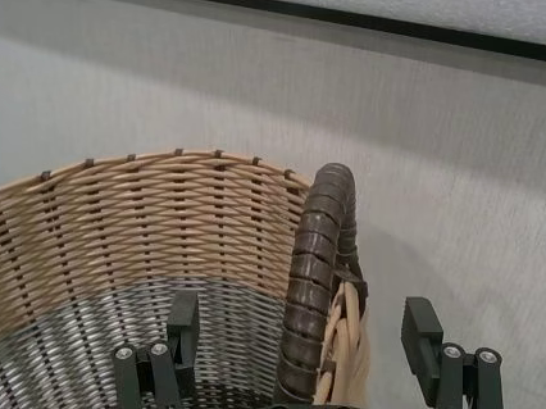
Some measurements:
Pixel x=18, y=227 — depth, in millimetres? approx. 398 mm
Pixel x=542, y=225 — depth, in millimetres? approx. 438 mm
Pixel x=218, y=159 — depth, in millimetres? approx. 434 mm
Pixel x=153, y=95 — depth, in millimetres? approx. 631 mm
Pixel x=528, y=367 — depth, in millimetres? approx. 522 mm
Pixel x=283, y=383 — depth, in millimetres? approx. 147 mm
